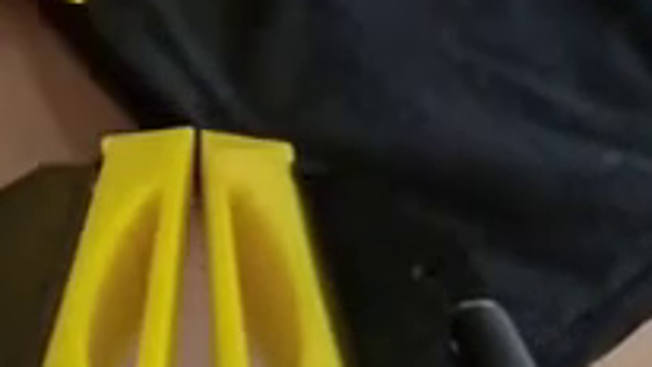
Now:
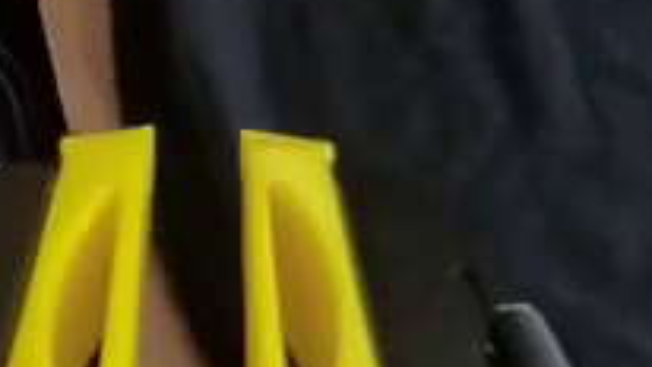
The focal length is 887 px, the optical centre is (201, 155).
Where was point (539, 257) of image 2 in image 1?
out of view
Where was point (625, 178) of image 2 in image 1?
out of view
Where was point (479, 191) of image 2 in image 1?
out of view
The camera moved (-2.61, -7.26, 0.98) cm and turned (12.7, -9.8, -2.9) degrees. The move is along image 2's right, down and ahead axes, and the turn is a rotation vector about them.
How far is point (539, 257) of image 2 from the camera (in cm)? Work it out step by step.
Match in image 1: out of view, so can't triangulate
Estimated depth ≈ 23.4 cm
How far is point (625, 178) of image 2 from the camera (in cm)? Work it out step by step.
Match in image 1: out of view, so can't triangulate
Estimated depth ≈ 23.9 cm
